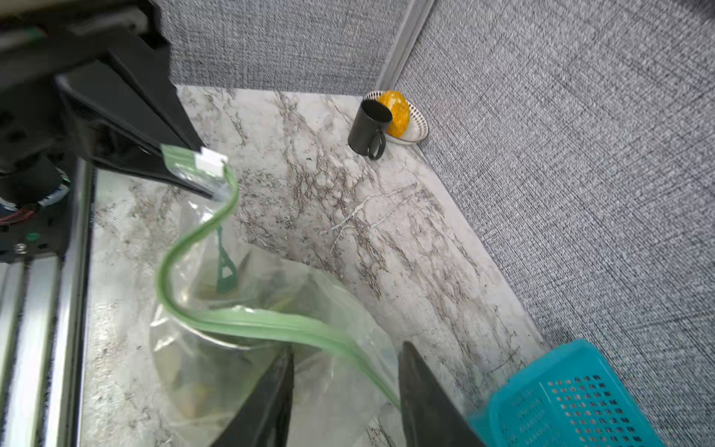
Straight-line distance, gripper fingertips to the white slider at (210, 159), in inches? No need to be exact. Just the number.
5
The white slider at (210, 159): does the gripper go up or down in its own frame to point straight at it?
up
